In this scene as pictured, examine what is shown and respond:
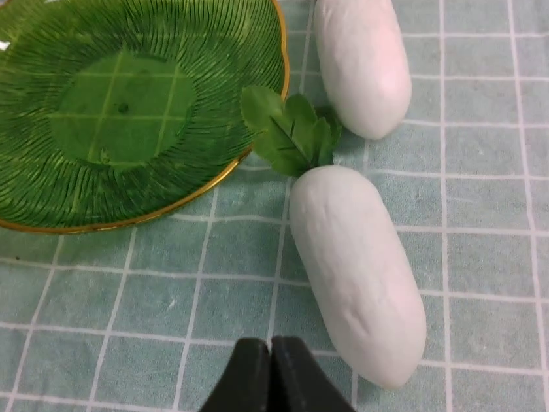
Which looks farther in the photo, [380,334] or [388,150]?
[388,150]

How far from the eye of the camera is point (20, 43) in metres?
0.45

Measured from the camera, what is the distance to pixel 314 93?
0.42 meters

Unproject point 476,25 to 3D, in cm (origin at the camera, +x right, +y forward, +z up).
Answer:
(14.5, 43.9, 12.9)

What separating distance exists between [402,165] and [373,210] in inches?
3.11

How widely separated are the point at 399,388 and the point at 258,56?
0.798 ft

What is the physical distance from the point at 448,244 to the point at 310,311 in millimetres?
90

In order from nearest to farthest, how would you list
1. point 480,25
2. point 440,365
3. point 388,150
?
point 440,365, point 388,150, point 480,25

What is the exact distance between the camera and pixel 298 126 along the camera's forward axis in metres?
0.36

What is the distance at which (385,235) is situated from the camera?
12.09 inches

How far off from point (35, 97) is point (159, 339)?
0.722ft

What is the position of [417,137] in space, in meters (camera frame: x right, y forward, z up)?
(0.093, 0.393, 0.045)

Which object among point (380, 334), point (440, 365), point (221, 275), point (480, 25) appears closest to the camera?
point (380, 334)

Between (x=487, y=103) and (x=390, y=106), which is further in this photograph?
(x=487, y=103)

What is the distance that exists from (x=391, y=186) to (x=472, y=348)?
4.28 inches

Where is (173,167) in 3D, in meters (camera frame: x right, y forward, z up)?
(-0.068, 0.397, 0.026)

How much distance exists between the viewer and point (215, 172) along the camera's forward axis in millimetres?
387

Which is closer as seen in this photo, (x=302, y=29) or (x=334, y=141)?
(x=334, y=141)

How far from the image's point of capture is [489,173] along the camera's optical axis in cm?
37.4

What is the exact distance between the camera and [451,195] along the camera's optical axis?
368 millimetres

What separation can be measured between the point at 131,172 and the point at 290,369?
0.32 meters

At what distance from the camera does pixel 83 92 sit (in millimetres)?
442

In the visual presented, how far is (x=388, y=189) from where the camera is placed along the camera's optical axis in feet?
1.23
